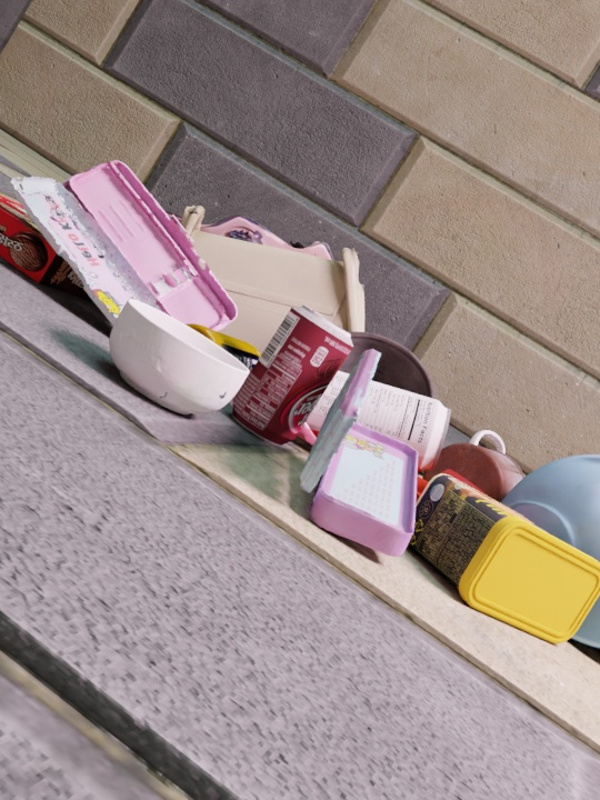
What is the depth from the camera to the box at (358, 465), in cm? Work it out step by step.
Edges: (371, 348), (372, 551)
Actual size parallel to the image plane ≈ 15.3 cm
Size in pixels = sqrt((372 - 371)^2 + (551 - 348)^2) = 203 px
Focal length ≈ 1020 px
Depth = focal length * actual size / size in pixels = 1020 * 15.3 / 203 = 76.9 cm
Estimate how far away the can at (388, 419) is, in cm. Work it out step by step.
Edges: (321, 396), (445, 439)
Actual size parallel to the image plane ≈ 12.3 cm
Size in pixels = sqrt((445 - 321)^2 + (439 - 396)^2) = 131 px
Depth = focal length * actual size / size in pixels = 1020 * 12.3 / 131 = 95.8 cm
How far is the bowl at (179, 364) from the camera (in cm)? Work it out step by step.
Edges: (113, 320), (232, 399)
Actual size parallel to the image plane ≈ 10.7 cm
Size in pixels = sqrt((232 - 113)^2 + (399 - 320)^2) = 143 px
Depth = focal length * actual size / size in pixels = 1020 * 10.7 / 143 = 76.3 cm
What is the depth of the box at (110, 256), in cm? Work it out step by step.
Edges: (13, 180), (235, 317)
Actual size parallel to the image plane ≈ 24.2 cm
Size in pixels = sqrt((235 - 13)^2 + (317 - 180)^2) = 261 px
Depth = focal length * actual size / size in pixels = 1020 * 24.2 / 261 = 94.6 cm
